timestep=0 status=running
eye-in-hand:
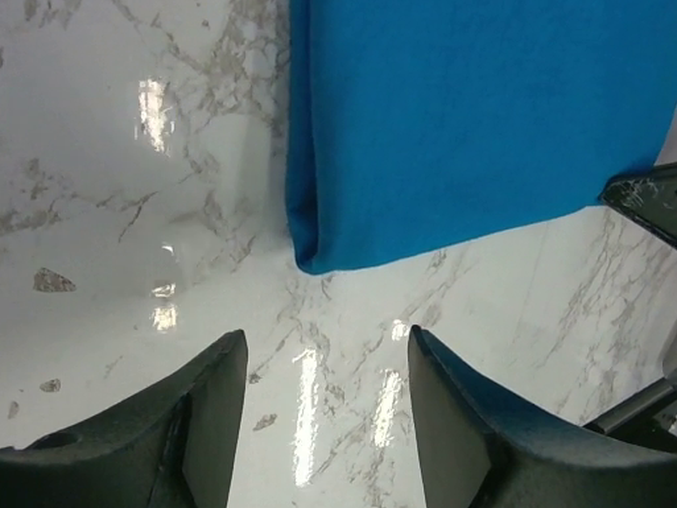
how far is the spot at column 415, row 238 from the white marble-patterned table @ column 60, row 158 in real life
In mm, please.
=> Around 119 millimetres, point to point.
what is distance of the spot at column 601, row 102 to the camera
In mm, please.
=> It's about 237 millimetres away.
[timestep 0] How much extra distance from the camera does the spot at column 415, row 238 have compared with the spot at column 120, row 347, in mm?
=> Just about 35 millimetres.
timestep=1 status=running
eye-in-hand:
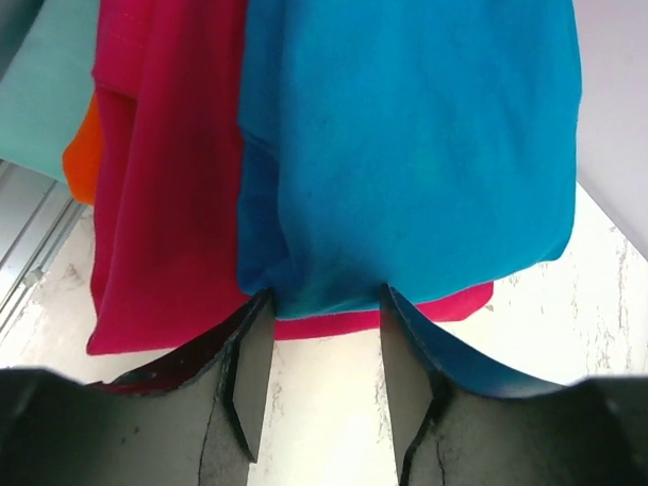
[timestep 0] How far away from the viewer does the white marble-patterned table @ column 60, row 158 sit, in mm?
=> 129 millimetres, roughly.
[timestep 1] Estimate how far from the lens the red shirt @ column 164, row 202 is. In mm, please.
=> Close to 146 millimetres.
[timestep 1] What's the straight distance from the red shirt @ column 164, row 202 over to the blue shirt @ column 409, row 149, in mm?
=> Estimated: 88 millimetres.
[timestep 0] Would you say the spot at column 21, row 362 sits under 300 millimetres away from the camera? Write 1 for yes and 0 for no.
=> 1
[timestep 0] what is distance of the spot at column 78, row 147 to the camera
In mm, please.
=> That's 131 millimetres.
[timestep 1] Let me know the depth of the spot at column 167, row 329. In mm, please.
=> Somewhere near 151 millimetres.
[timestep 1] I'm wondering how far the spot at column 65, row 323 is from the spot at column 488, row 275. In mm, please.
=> Best guess: 194 millimetres.
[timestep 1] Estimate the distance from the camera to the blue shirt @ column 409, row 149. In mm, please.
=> 146 millimetres from the camera.
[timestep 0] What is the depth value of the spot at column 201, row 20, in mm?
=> About 137 millimetres from the camera.
